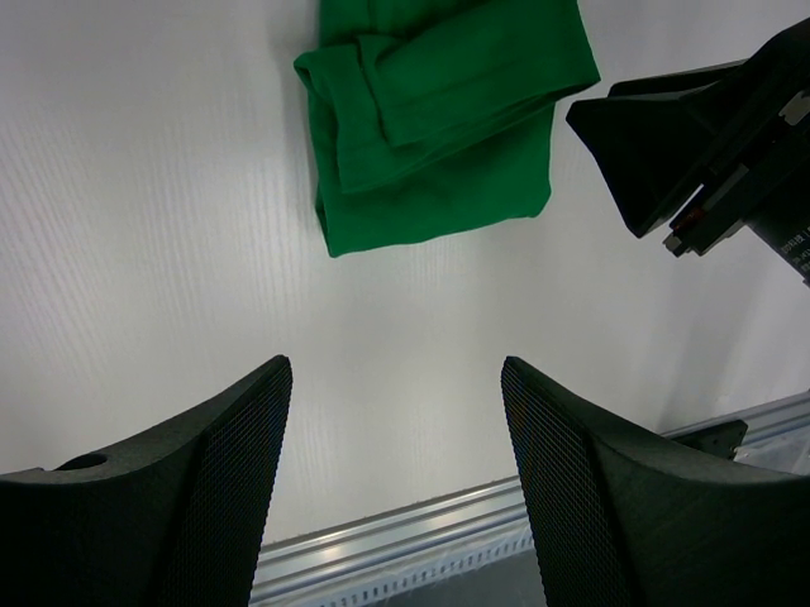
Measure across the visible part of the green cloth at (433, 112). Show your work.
True size ≈ 15.0 cm
Edges: (310, 131), (579, 90)
Apparent size = √((579 - 310)² + (131 - 90)²) = 272 px
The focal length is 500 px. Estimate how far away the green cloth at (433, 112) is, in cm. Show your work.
Distance = focal length · true size / apparent size = 500 · 15.0 / 272 = 27.6 cm
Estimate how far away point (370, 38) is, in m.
0.252
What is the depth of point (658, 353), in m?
0.487
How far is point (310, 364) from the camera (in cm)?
35.9
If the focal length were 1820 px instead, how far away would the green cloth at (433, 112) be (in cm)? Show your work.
Distance = focal length · true size / apparent size = 1820 · 15.0 / 272 = 100.4 cm
